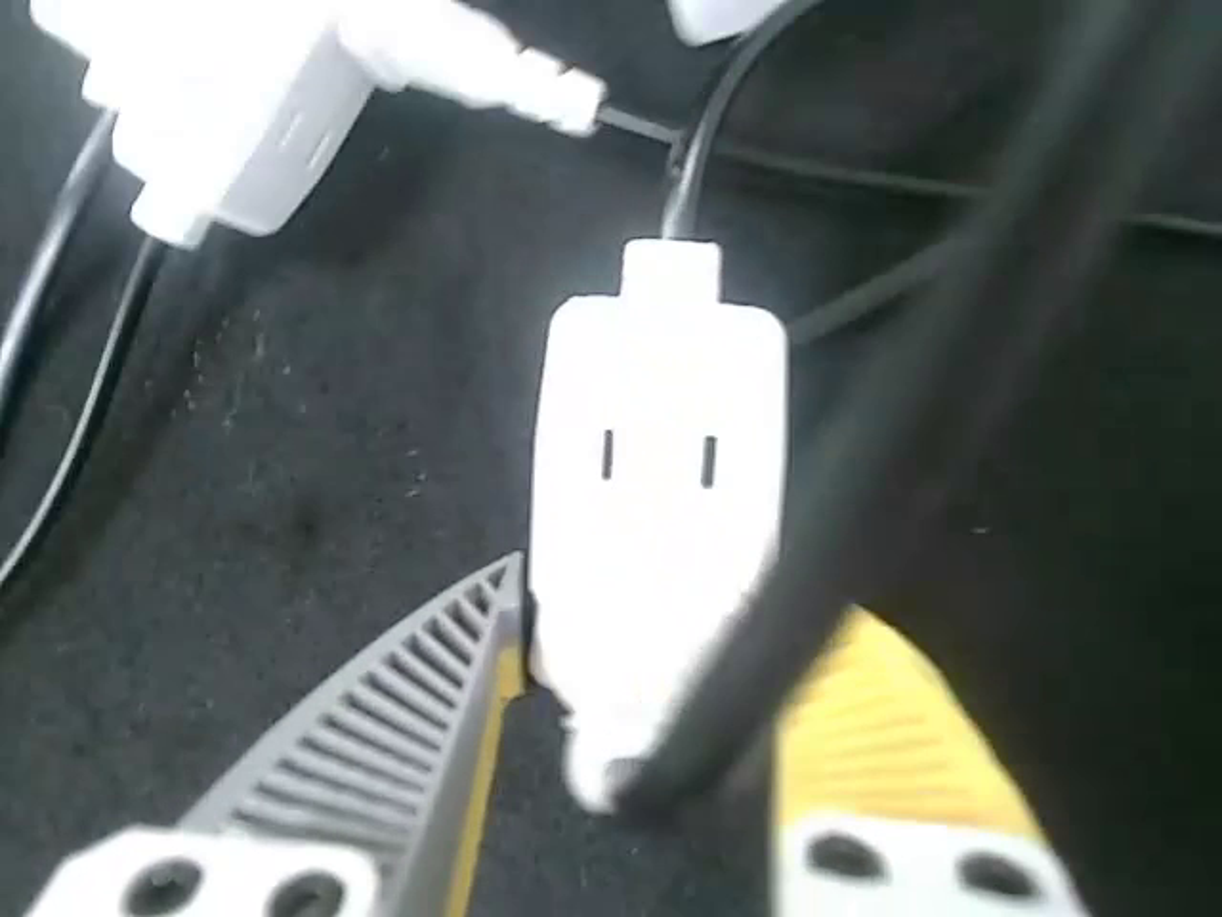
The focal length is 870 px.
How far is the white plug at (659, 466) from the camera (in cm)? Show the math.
Physical size ≈ 6.5 cm
Edge pixels: (645, 754), (671, 240)
Size in pixels = √((671 − 645)² + (754 − 240)²) = 515 px
Distance from the camera = focal length × physical size / size in pixels = 870 × 6.5 / 515 = 11.0 cm
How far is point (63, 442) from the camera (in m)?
0.157
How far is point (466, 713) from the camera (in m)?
0.097
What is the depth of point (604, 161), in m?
0.148
